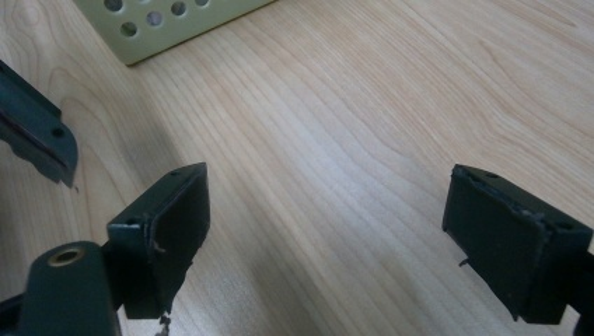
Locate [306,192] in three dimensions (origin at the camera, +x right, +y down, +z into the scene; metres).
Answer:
(0.005, 0.011, 0.141)

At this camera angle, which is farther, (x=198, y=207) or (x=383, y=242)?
(x=383, y=242)

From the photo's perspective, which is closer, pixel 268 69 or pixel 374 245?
pixel 374 245

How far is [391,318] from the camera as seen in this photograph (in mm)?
115

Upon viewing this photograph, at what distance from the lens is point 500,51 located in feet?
0.593

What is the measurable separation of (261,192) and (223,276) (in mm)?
40

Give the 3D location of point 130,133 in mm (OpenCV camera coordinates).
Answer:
(-86, -18, 159)

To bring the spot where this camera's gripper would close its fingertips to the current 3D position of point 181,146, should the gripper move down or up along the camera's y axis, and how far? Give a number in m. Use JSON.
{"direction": "up", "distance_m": 0.020}

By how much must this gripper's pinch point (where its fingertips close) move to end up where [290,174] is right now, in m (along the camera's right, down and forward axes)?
(-0.011, -0.006, 0.033)

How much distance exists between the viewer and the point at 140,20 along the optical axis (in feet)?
0.558

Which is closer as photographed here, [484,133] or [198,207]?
[198,207]

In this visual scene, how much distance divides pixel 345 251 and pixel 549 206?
74 mm

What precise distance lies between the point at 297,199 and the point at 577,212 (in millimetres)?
124

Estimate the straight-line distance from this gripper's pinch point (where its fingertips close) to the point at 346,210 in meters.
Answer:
0.029

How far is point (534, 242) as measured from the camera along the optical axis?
6.6cm

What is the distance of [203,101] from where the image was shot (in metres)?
0.168

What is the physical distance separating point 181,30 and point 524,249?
19.9 cm

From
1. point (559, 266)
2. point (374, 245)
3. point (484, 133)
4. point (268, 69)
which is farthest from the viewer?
point (268, 69)

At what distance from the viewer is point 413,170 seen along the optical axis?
145 mm

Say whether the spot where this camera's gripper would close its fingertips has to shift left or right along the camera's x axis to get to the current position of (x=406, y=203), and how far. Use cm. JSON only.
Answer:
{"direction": "right", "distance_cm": 4.1}

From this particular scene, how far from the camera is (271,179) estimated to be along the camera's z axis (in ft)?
0.473

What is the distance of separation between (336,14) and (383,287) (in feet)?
0.555

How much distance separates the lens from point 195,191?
7.4 cm

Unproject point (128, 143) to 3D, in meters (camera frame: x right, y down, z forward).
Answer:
(-0.086, -0.013, 0.156)

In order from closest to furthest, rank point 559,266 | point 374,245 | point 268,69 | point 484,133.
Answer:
point 559,266 → point 374,245 → point 484,133 → point 268,69

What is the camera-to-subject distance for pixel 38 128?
8.6 cm

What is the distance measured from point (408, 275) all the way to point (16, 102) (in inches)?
5.66
